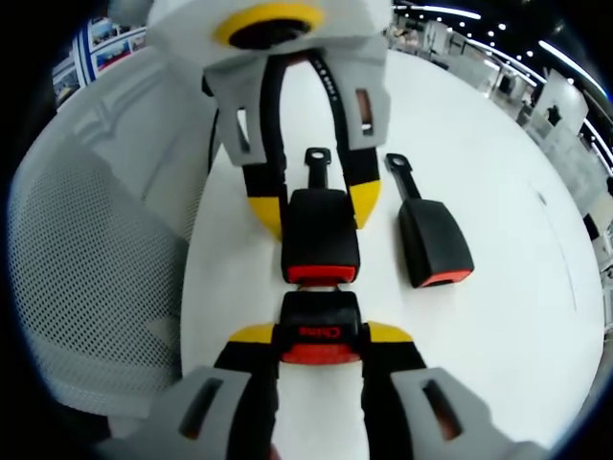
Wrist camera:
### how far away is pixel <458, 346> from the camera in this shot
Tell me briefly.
I'd say 11.3cm.

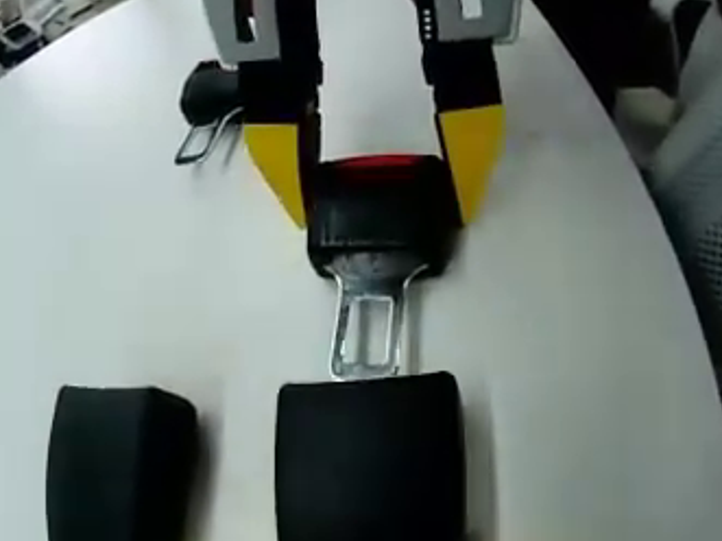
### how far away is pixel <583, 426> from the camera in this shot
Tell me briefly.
I'd say 12.5cm.

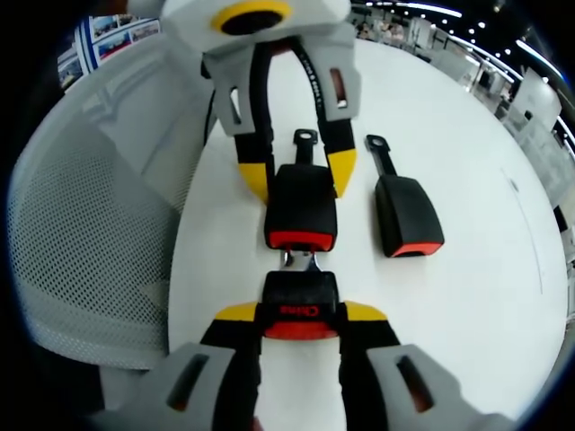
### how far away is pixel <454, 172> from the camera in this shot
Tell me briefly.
I'd say 19.3cm.

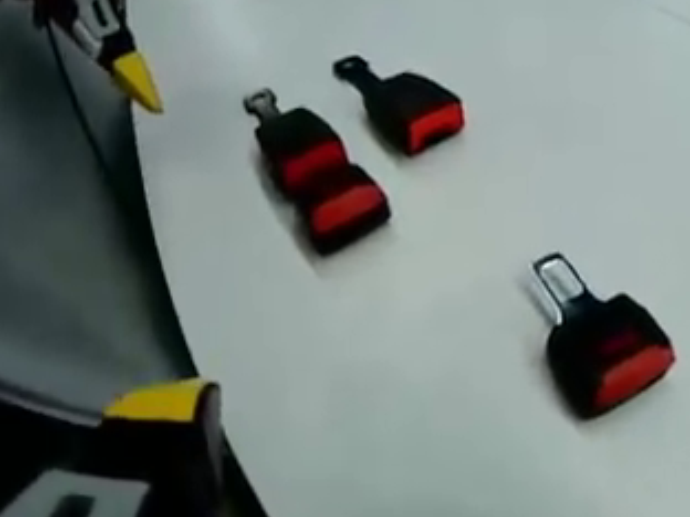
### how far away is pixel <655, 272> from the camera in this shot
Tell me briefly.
I'd say 22.1cm.

